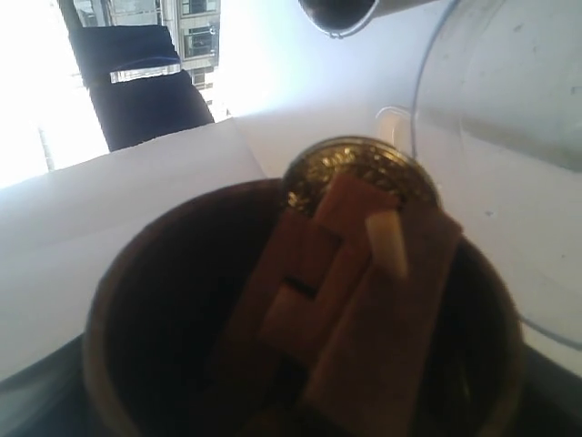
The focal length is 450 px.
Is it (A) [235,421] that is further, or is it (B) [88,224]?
(B) [88,224]

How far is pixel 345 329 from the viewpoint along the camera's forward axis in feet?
0.244

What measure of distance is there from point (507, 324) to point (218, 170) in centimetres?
63.9

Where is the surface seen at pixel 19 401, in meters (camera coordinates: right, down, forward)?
(-0.039, 0.029, 0.065)

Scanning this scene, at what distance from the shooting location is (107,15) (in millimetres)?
3050

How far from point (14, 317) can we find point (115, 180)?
0.219 m

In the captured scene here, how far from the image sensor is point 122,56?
1386 millimetres

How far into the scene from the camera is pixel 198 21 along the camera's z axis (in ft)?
10.406

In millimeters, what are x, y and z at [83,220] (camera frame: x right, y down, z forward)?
(-286, 30, 624)

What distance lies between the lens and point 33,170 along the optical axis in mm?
3117

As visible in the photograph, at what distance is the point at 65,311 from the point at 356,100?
43.3 centimetres

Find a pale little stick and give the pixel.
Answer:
(386,240)

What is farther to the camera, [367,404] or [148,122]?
[148,122]

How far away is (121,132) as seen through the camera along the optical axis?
126.7 centimetres

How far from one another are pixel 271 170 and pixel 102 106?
0.837 meters

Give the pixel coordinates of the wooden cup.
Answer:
(155, 301)

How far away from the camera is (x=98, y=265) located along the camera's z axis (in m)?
0.596

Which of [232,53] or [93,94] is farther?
[93,94]

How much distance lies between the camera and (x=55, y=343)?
21.18 inches

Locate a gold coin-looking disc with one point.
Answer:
(359, 167)
